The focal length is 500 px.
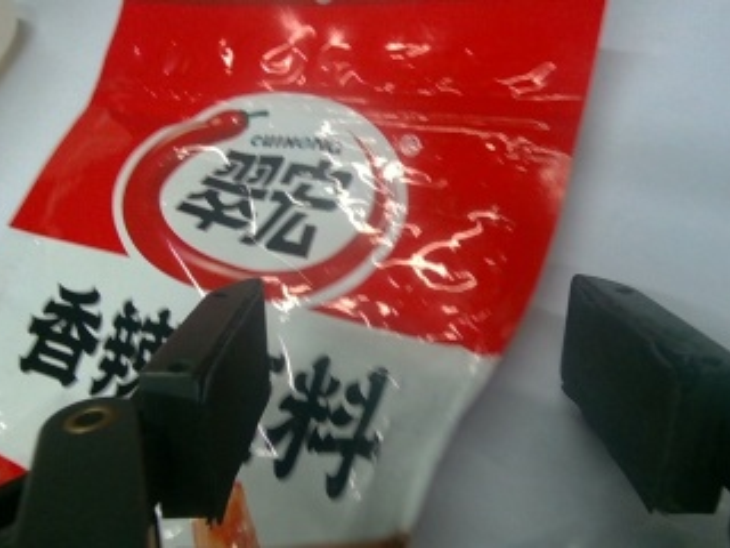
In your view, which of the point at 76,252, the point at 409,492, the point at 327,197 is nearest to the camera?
the point at 409,492

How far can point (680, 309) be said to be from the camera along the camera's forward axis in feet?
0.335

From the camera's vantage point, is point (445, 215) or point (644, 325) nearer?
point (644, 325)

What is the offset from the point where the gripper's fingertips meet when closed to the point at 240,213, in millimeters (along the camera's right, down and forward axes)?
(-40, -21, 4)

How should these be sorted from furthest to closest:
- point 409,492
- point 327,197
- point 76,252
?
point 76,252
point 327,197
point 409,492

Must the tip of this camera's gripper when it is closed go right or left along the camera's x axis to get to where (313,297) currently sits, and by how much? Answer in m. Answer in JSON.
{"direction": "left", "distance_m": 0.021}

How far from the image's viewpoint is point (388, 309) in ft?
0.310

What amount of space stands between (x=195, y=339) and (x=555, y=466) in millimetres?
74

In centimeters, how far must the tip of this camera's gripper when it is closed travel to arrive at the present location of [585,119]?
6.0

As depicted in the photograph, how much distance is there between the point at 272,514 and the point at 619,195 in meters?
0.100

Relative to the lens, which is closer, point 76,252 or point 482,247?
point 482,247

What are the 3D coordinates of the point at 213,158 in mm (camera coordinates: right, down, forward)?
(-40, -30, 130)

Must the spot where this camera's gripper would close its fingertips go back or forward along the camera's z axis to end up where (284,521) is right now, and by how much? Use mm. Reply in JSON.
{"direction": "back", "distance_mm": 29}

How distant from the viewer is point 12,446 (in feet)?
0.368

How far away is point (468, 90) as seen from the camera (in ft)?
0.365

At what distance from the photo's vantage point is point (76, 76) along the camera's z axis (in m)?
0.188

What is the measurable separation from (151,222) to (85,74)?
101mm

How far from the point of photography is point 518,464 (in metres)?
0.101

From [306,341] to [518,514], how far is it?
55 millimetres

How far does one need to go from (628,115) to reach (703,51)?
25 mm

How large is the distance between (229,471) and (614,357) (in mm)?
60

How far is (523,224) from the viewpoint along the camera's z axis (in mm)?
95

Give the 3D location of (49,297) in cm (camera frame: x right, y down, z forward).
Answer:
(-8.3, 0.6, 13.1)

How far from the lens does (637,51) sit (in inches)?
4.93

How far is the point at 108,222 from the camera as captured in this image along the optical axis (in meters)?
0.133

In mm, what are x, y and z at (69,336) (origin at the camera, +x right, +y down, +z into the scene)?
(-75, 16, 127)

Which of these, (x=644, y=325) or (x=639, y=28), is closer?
(x=644, y=325)
